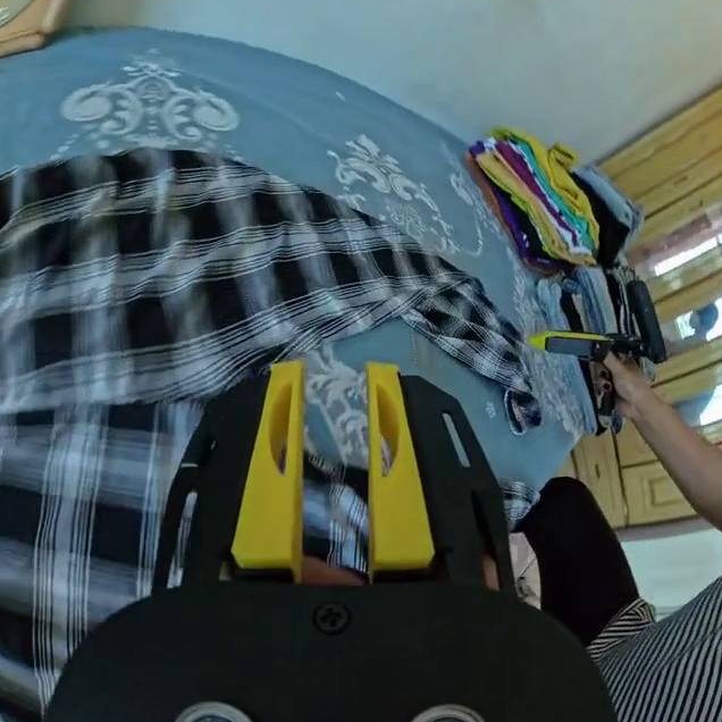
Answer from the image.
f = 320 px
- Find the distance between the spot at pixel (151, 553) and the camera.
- That's 5.9 inches.
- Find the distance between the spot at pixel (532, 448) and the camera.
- That's 18.5 inches.
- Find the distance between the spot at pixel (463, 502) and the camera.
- That's 2.9 inches.
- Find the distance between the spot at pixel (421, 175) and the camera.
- That's 22.8 inches.
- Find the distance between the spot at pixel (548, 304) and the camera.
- That's 27.2 inches.
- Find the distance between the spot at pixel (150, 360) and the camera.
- That's 7.7 inches.
